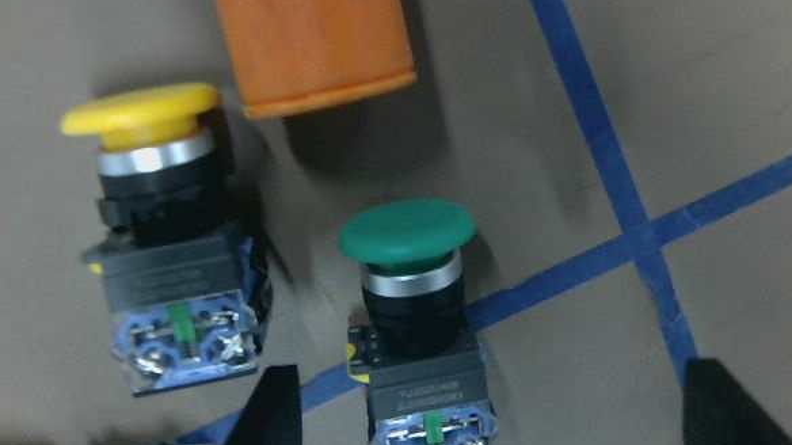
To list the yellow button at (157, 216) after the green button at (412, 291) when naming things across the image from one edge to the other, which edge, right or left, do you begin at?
right

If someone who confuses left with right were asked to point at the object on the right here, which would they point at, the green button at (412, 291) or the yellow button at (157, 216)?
the yellow button

